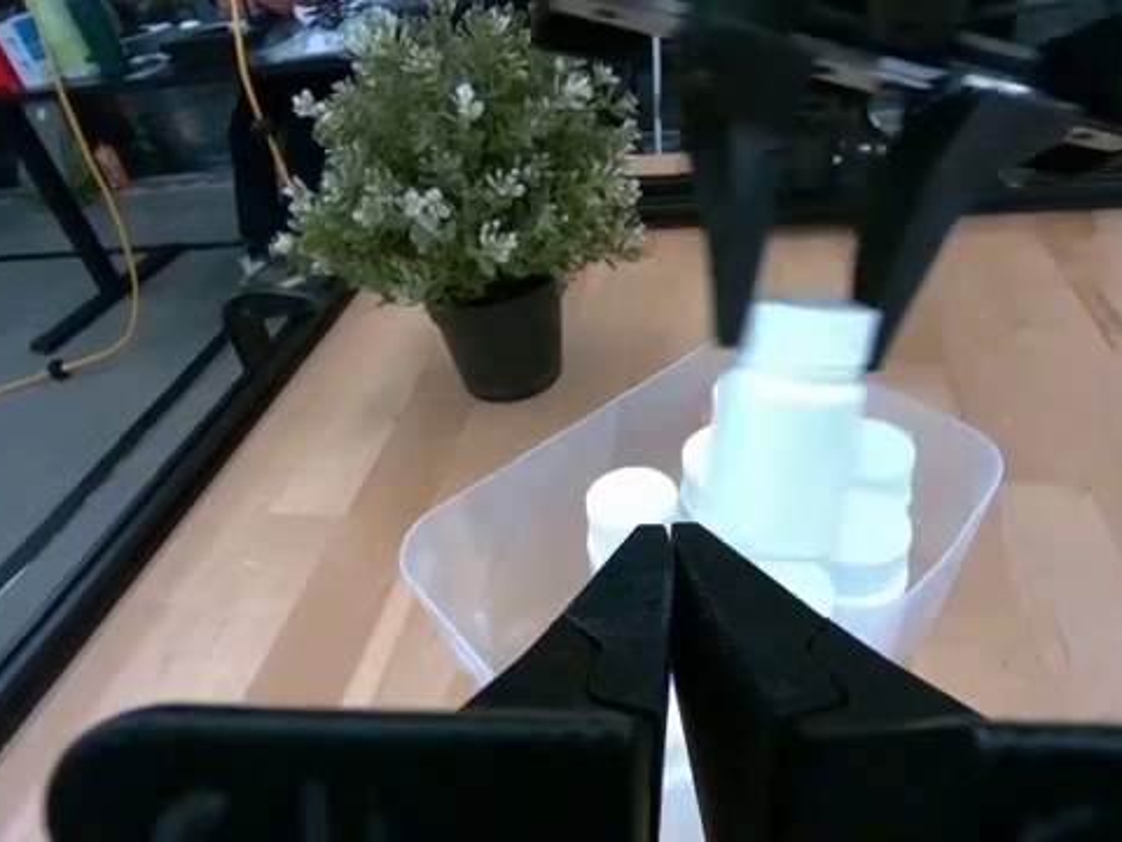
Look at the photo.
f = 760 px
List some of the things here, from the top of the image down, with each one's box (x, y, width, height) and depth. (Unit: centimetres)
potted green plant: [276, 2, 369, 398], 35.5 cm
clear plastic bin: [402, 348, 601, 494], 33.5 cm

